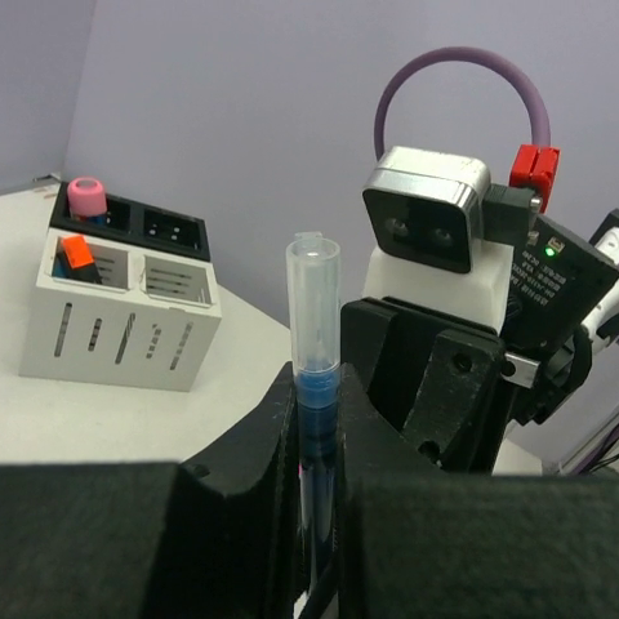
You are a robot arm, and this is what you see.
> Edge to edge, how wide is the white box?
That'd be about 18.6 centimeters.
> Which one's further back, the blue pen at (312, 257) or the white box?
Looks like the white box.
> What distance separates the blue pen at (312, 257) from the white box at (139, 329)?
My estimate is 49.7 centimeters.
